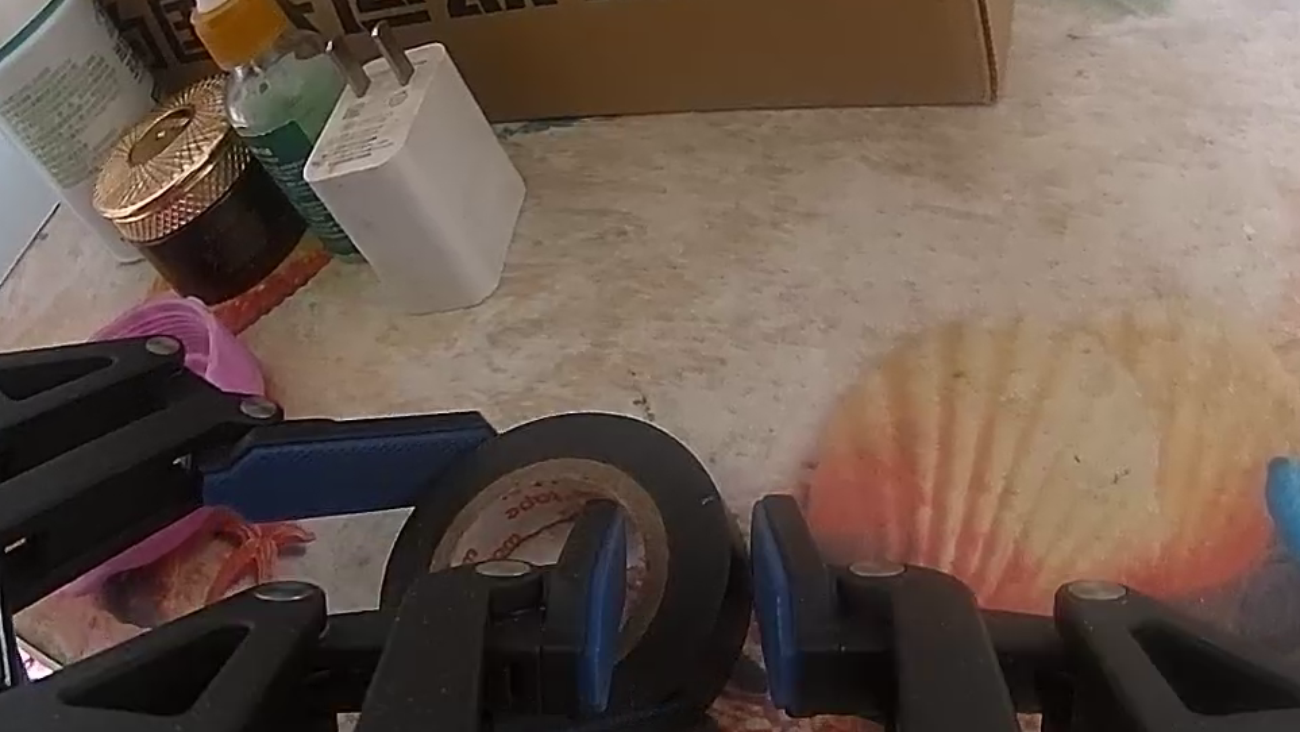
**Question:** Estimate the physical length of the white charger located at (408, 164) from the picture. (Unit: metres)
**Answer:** approximately 0.065 m

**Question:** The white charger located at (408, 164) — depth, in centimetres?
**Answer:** approximately 20.0 cm

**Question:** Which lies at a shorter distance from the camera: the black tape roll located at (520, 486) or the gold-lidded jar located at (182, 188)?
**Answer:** the black tape roll

